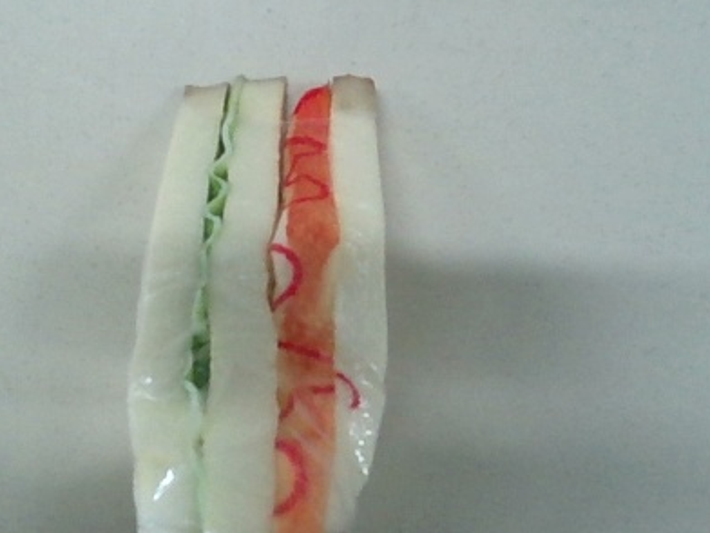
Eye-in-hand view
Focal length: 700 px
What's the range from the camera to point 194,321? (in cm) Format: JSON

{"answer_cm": 12.5}

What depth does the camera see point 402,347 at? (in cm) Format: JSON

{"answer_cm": 20.1}

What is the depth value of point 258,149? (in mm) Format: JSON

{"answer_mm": 154}

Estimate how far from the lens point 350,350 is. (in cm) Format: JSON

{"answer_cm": 12.5}

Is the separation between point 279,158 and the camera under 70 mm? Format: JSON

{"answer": false}

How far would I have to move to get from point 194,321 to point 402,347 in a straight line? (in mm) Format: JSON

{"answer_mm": 89}

